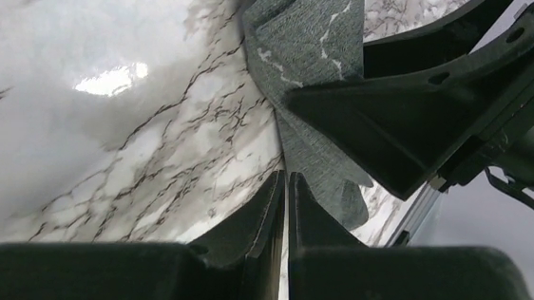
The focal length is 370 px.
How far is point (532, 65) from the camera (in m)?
0.140
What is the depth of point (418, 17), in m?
0.390
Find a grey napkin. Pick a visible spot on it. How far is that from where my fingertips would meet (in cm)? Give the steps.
Where the fingertips would meet: at (286, 178), depth ~ 14.9 cm
Grey napkin: at (303, 25), depth ~ 17.6 cm
Ahead = object depth - fingertip depth = 17.6 - 14.9 = 2.7 cm
Right of the fingertips ~ 0.7 cm
Down from the fingertips ~ -6.9 cm
Straight-line distance = sqrt(ahead**2 + right**2 + down**2) = sqrt(2.7**2 + 0.7**2 + (-6.9)**2) = 7.4 cm
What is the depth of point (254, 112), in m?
0.216
